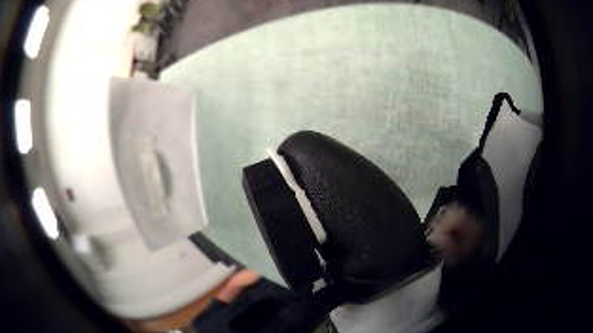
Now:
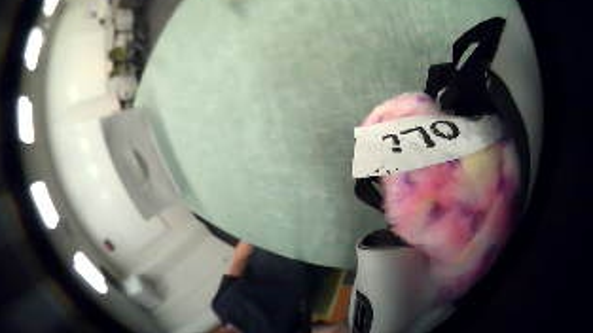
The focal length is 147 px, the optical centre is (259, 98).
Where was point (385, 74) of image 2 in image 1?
moved
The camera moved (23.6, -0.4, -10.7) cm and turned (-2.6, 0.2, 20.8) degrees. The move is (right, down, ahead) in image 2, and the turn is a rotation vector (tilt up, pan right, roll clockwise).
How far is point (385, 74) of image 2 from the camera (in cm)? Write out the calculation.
Match in image 1: it moved, so can't triangulate
Depth by eye ≈ 8.7 cm
